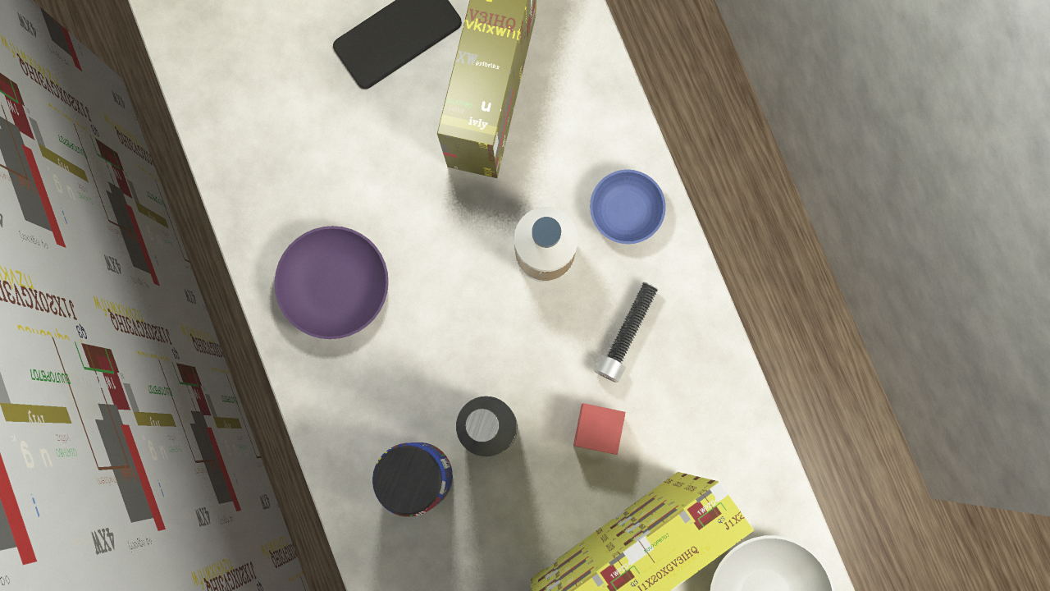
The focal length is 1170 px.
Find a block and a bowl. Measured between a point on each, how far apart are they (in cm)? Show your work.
Block: at (599, 428), depth ≈ 125.6 cm
Bowl: at (331, 282), depth ≈ 132.0 cm
Offset across the image ≈ 33.7 cm
Depth offset = 132.0 - 125.6 = 6.4 cm
Distance = √(offset across the image² + depth offset²) = √(33.7² + 6.4²) = 34.3 cm
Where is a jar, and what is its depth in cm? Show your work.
Position in the image: (412, 478)
Opposite edges: (372, 479), (452, 479)
Span in the image = 452 - 372 = 80 px
Physical span ≈ 8.1 cm
Distance = focal length · physical span / span in the image = 1170 · 8.1 / 80 = 118.5 cm
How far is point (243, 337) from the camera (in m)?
2.00
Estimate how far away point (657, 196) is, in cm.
131.6
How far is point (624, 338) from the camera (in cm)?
129.2
